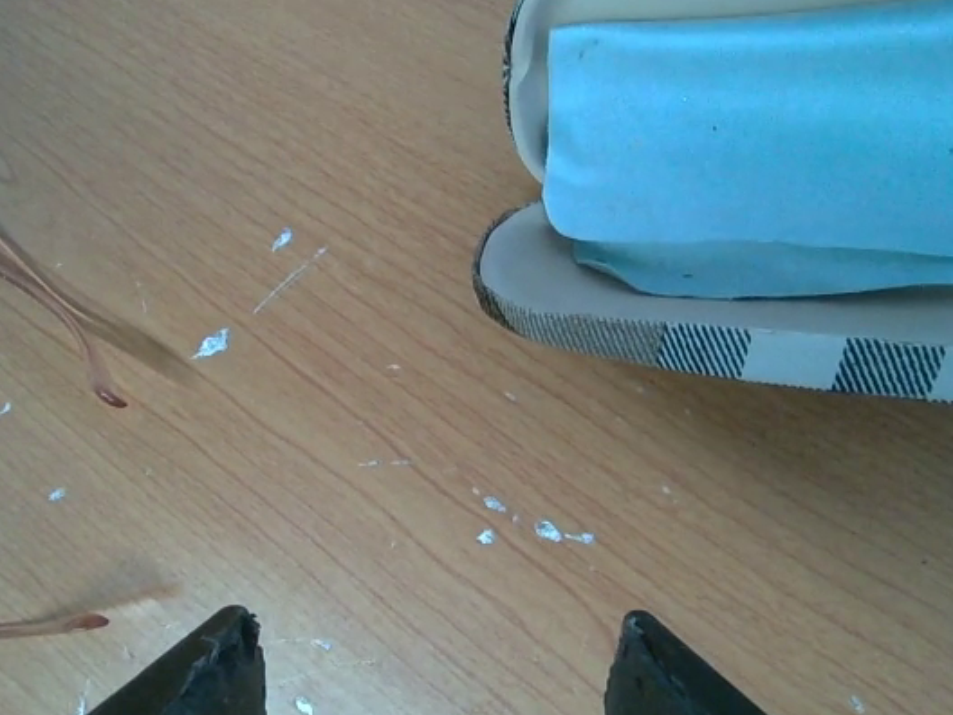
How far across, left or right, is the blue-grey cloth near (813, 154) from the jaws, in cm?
right: 8.8 cm
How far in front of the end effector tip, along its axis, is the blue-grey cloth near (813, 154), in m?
0.103 m
